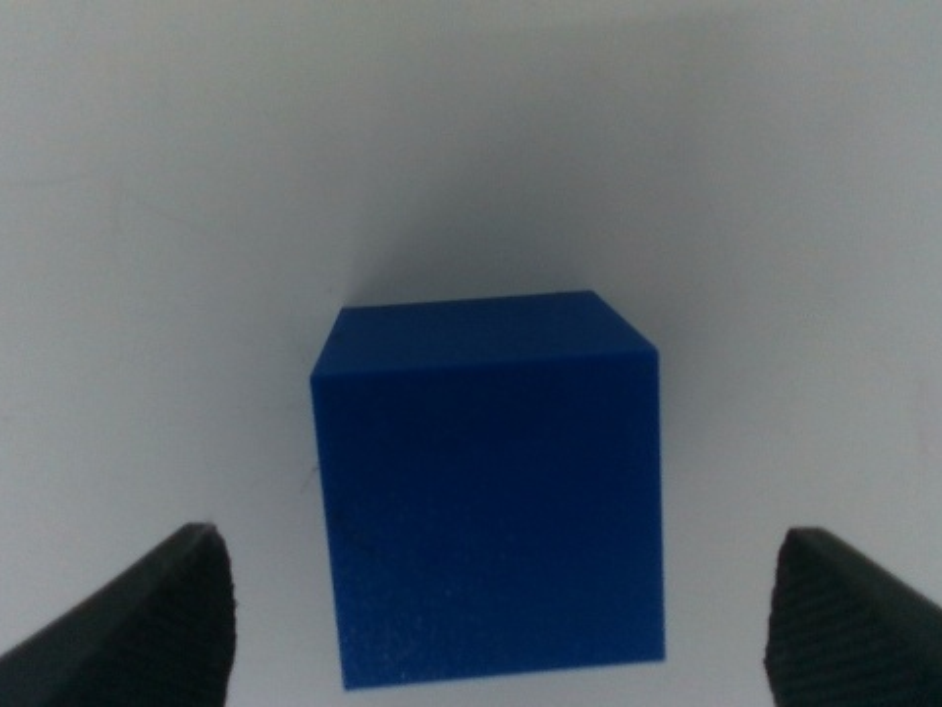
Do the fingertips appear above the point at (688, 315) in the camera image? No.
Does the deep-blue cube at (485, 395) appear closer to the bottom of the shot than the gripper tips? No.
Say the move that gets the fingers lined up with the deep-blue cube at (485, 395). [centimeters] I'd say 0.3 cm to the left and 2.1 cm up.
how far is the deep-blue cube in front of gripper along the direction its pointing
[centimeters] Around 1.6 cm to go.
